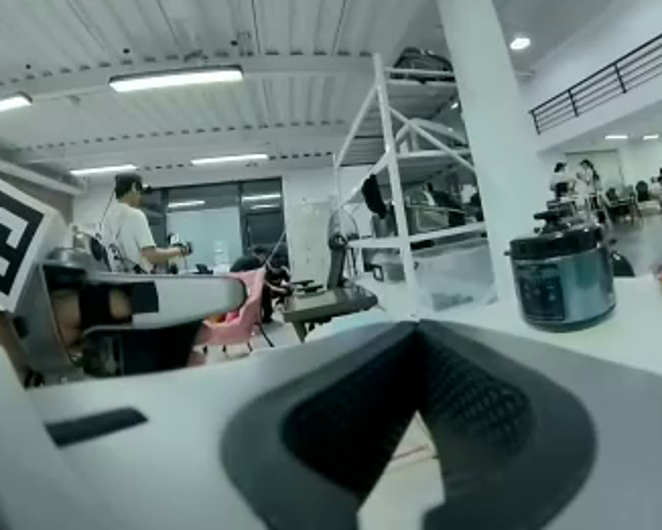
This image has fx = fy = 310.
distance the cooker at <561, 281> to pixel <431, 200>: 102 cm
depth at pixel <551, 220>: 65 cm
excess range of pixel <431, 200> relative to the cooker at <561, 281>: 94 cm
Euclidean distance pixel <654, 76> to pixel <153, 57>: 823 cm
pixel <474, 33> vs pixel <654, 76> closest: pixel <474, 33>
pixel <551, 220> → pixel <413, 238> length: 83 cm
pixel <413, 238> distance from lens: 146 cm
